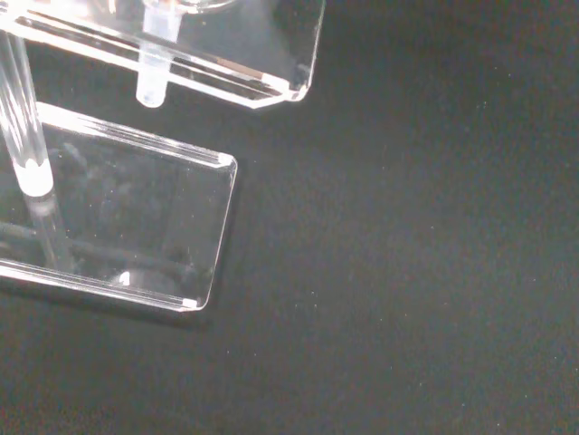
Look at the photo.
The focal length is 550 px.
Input: Is the spot at pixel 241,243 further away from the camera than the spot at pixel 431,138?
Output: no
Input: Range to the spot at pixel 390,146? [inches]
Output: ~14.8 inches
Input: how far away is the spot at pixel 431,138 from the spot at pixel 248,115
[inches]
Output: ~5.1 inches
Input: dist the spot at pixel 390,146 to the spot at pixel 329,237? [inches]
Output: ~3.4 inches
Input: What is the depth value of the spot at pixel 355,330? [inches]
Output: ~12.3 inches
Input: distance from camera to the spot at pixel 329,237? [inches]
Output: ~13.1 inches
Input: Compute the depth of the spot at pixel 513,405 in camera coordinates. [inches]
Output: ~12.7 inches
